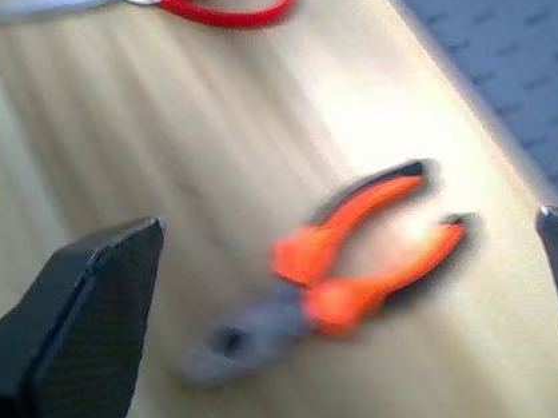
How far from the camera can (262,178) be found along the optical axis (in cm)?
25.5

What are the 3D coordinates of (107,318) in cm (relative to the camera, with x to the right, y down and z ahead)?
(-2.4, 1.5, 7.6)

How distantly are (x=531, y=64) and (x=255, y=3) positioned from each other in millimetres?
161

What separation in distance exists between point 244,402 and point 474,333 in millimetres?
114

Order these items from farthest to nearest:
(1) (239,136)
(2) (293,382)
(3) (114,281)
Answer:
(1) (239,136) → (2) (293,382) → (3) (114,281)

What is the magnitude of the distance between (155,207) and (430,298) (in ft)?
0.44

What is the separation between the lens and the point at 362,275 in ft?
0.80

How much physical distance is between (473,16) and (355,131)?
0.10 metres

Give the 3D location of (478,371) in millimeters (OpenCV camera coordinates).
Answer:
(92, 75, 242)

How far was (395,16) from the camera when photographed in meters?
0.34

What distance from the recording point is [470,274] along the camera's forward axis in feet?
0.85

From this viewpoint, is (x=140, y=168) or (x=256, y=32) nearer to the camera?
(x=140, y=168)

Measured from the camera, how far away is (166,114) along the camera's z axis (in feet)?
0.84

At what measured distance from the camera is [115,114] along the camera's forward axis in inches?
9.75

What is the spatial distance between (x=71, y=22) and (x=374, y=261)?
0.619 feet

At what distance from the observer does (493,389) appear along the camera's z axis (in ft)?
0.79

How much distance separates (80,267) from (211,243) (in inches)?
6.27

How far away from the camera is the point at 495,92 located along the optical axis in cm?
30.8

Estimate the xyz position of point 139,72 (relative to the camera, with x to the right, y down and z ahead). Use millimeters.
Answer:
(-69, -68, 261)

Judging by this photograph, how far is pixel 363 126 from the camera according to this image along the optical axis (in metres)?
0.28

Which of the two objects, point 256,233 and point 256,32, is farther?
point 256,32

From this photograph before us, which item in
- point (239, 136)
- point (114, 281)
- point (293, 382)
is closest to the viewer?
point (114, 281)
